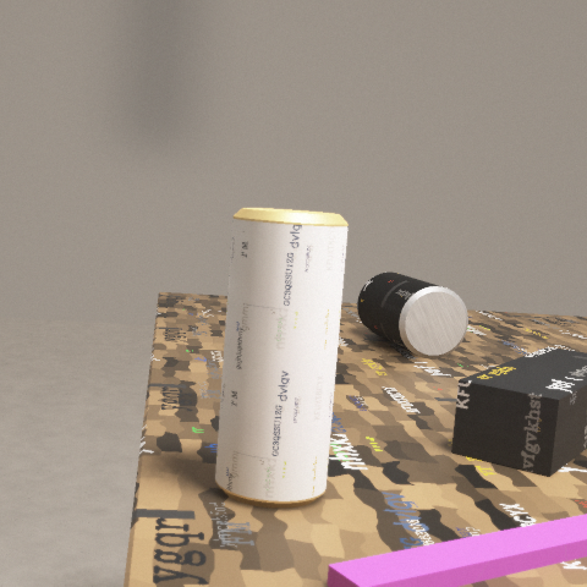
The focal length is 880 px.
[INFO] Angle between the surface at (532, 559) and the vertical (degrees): 0
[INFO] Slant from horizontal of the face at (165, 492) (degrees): 0
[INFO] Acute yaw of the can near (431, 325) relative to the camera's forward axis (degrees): 15
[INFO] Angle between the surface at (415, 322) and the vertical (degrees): 0
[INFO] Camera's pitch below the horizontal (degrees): 7
